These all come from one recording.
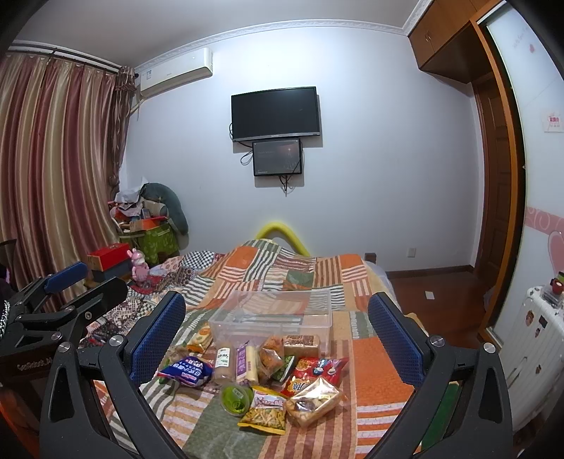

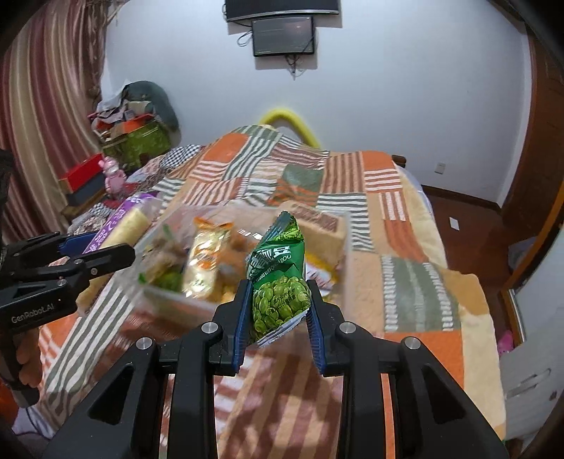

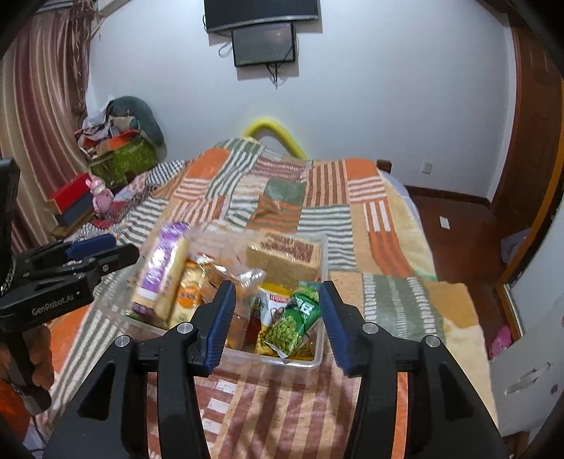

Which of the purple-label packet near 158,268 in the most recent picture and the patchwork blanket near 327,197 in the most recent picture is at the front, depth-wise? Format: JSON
{"value": "purple-label packet"}

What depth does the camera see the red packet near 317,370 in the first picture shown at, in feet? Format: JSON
{"value_ft": 1.0}

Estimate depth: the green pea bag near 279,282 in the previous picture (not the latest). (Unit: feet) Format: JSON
{"value_ft": 0.3}

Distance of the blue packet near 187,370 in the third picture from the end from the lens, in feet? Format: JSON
{"value_ft": 1.0}

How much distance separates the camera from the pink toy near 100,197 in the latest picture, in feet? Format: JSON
{"value_ft": 2.7}

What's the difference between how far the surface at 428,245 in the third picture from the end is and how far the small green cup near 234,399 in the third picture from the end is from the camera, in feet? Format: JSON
{"value_ft": 4.8}

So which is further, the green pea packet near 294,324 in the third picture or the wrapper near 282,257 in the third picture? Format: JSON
{"value": "wrapper"}

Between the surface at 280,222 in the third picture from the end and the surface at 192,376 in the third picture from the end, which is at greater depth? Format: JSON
{"value": "surface at 280,222 in the third picture from the end"}

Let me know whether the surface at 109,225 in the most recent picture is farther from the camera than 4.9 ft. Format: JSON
{"value": false}

